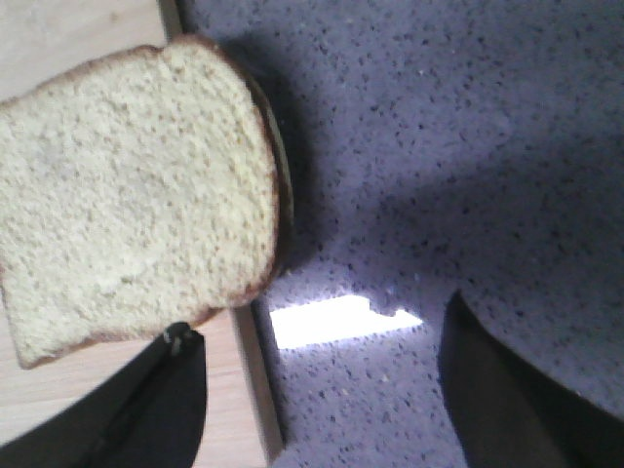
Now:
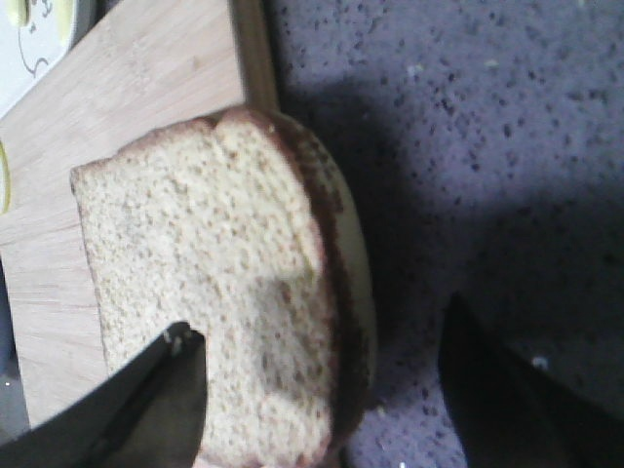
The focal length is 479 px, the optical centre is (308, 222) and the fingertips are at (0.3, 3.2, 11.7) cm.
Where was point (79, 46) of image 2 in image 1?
out of view
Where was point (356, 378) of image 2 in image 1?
[286, 220]
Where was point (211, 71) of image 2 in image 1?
[131, 23]
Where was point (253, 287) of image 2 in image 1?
[200, 170]
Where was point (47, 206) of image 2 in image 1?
out of view
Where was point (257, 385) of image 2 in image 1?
[207, 245]
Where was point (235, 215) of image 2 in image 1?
[182, 117]
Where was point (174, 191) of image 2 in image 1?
[111, 110]
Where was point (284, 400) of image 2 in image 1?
[232, 248]
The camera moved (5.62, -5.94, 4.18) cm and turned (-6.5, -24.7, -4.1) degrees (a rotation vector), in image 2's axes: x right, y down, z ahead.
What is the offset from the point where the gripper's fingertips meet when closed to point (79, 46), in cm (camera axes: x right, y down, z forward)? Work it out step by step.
Same point in image 1: out of view, so can't triangulate
Depth by eye ~ 23.6 cm
Right of the camera = (x - centre x) * depth / focal length = (79 - 308) * 23.6 / 479 = -11.3 cm
Down from the camera = (y - centre y) * depth / focal length = (46 - 222) * 23.6 / 479 = -8.7 cm
Offset = (right, down, depth) - fingertips = (-11.3, -8.7, 23.6) - (0.3, 3.2, 11.7) = (-11.6, -11.9, 11.9) cm
Between the fingers? no
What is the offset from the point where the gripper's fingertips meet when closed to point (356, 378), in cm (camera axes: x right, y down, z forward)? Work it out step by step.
Same point in image 1: (286, 220)
Lens distortion: small
Corrected for the turn = (286, 220) rotated by (6.5, 24.7, 4.1) degrees = (505, 168)
Parallax in y = 168 - 378 = -210 px
Pixels from centre = 168 - 222 = -54 px
Depth = (focal length * move down - pixels from centre * move ahead) / parallax = (479 * (-5.94) - (-54) * 4.18) / (-210) = (-2845.26 - (-225.72)) / (-210) = -2619.54 / (-210) = 12.5 cm
Right of the camera = (x - centre x) * depth / focal length = (356 - 308) * 12.5 / 479 = 1.3 cm
Down from the camera = (y - centre y) * depth / focal length = (378 - 222) * 12.5 / 479 = 4.1 cm
Offset = (right, down, depth) - fingertips = (1.3, 4.1, 12.5) - (0.3, 3.2, 11.7) = (1.0, 0.9, 0.8) cm
Between the fingers? maybe
